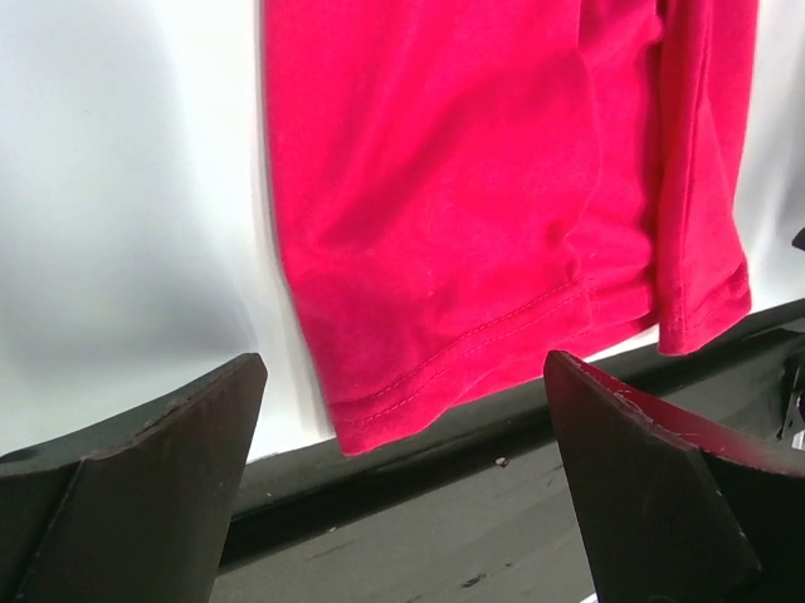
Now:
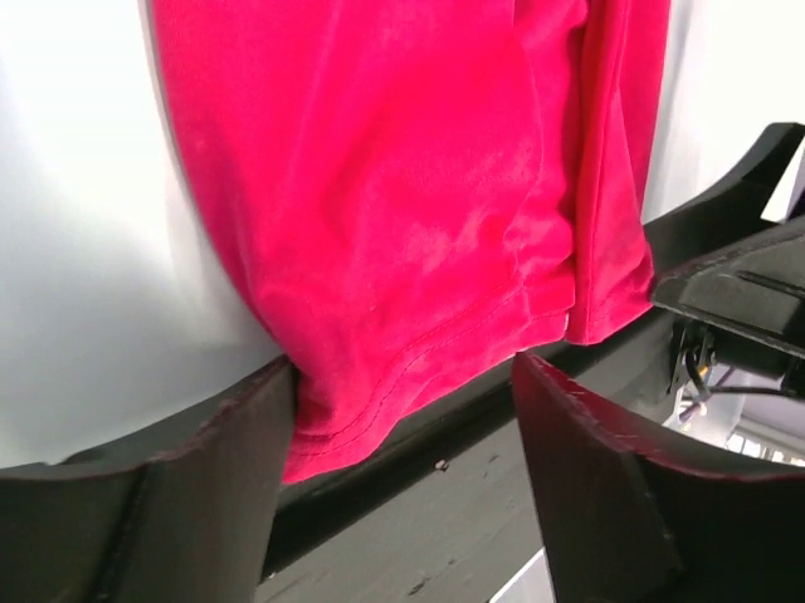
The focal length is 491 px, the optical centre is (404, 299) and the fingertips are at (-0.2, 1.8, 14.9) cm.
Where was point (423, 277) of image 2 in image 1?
[482, 271]
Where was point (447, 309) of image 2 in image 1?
[506, 303]
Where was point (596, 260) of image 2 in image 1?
[687, 267]
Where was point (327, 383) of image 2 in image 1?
[375, 357]
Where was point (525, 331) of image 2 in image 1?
[586, 332]
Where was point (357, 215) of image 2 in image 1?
[417, 206]
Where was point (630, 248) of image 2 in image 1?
[725, 255]
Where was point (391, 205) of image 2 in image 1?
[449, 200]
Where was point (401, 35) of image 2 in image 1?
[472, 49]
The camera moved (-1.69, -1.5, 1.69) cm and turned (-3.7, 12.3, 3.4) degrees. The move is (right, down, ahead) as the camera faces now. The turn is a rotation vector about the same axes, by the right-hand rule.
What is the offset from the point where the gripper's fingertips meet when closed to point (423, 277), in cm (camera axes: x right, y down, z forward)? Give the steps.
In image 1: (482, 271)
Lens distortion: small
With the camera's turn undone = (482, 271) rotated by (3.7, -12.3, -3.4) degrees = (373, 238)
Disparity in x = 373 - 423 = -50 px
Pixels from centre = 373 - 404 = -31 px
Depth = (focal length × move right - pixels from centre × move ahead) / disparity = (491 × (-1.69) - (-31) × 1.69) / (-50) = (-829.79 - (-52.39)) / (-50) = -777.4 / (-50) = 15.5 cm
Right of the camera = (x - centre x) × depth / focal length = (423 - 404) × 15.5 / 491 = 0.6 cm
Down from the camera = (y - centre y) × depth / focal length = (277 - 299) × 15.5 / 491 = -0.7 cm
Offset = (right, down, depth) - fingertips = (0.6, -0.7, 15.5) - (-0.2, 1.8, 14.9) = (0.8, -2.5, 0.6) cm
Is that point where the fingertips would close? no
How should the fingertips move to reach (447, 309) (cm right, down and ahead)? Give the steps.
In image 1: (506, 303)
Lens distortion: small
With the camera's turn undone = (506, 303) rotated by (3.7, -12.3, -3.4) degrees = (398, 269)
Disparity in x = 398 - 447 = -49 px
Pixels from centre = 398 - 404 = -6 px
Depth = (focal length × move right - pixels from centre × move ahead) / disparity = (491 × (-1.69) - (-6) × 1.69) / (-49) = (-829.79 - (-10.14)) / (-49) = -819.65 / (-49) = 16.7 cm
Right of the camera = (x - centre x) × depth / focal length = (447 - 404) × 16.7 / 491 = 1.5 cm
Down from the camera = (y - centre y) × depth / focal length = (309 - 299) × 16.7 / 491 = 0.3 cm
Offset = (right, down, depth) - fingertips = (1.5, 0.3, 16.7) - (-0.2, 1.8, 14.9) = (1.7, -1.5, 1.8) cm
Is that point where the fingertips would close? no
